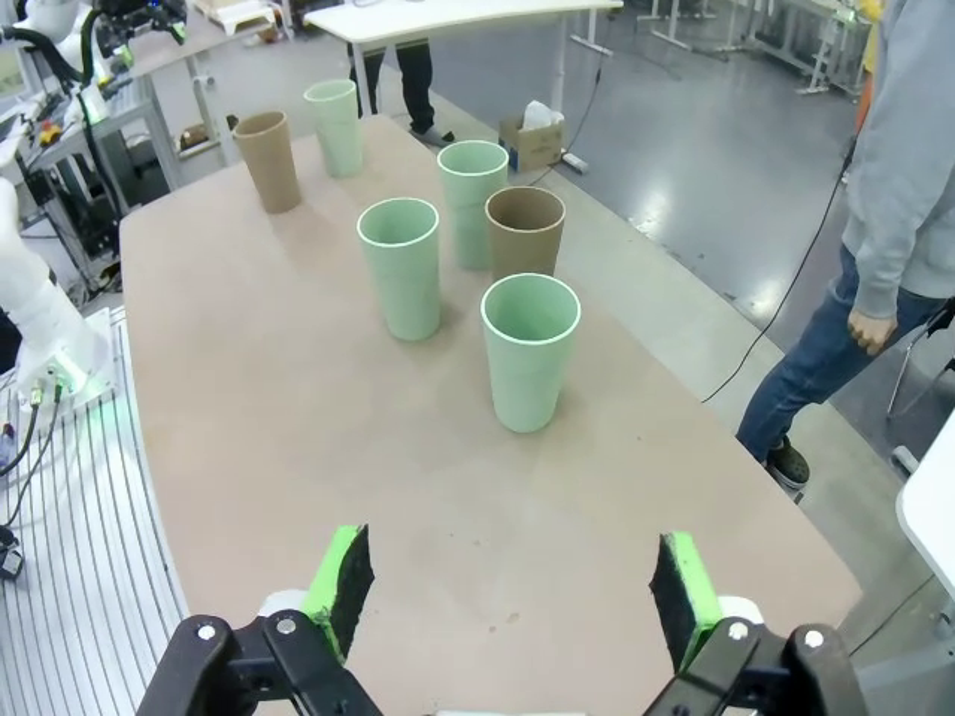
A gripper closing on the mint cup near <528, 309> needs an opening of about seven centimetres.
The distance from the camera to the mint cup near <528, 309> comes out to fifty-two centimetres.
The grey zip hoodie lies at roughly sixty-four centimetres from the camera.
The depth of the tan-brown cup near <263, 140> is seventy-two centimetres.
